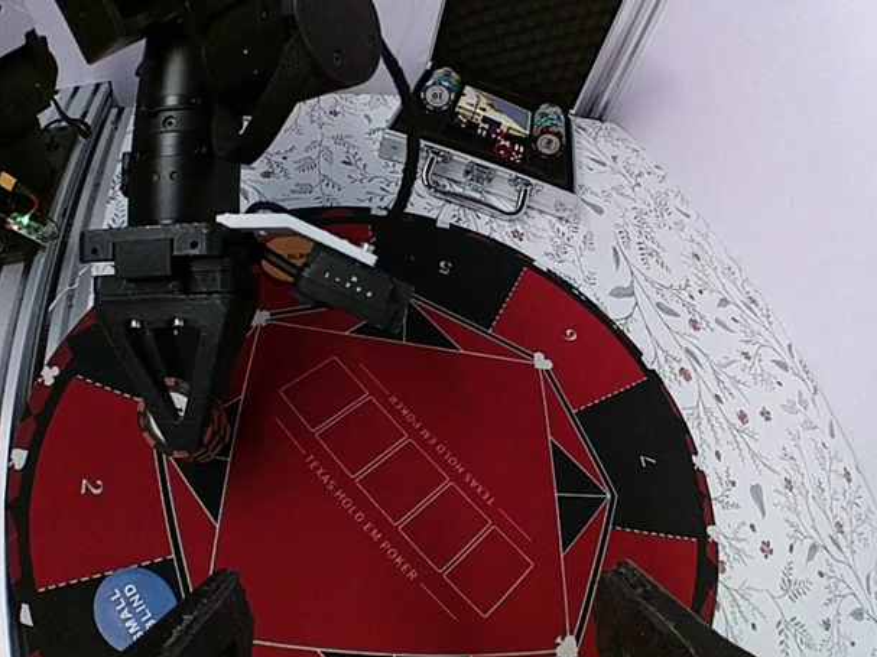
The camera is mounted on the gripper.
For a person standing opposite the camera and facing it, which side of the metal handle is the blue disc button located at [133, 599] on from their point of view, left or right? right
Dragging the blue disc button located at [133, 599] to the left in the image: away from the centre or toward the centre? away from the centre
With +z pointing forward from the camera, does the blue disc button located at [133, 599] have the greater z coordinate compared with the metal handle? no
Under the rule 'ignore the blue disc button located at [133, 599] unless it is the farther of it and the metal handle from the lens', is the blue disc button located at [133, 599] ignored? yes
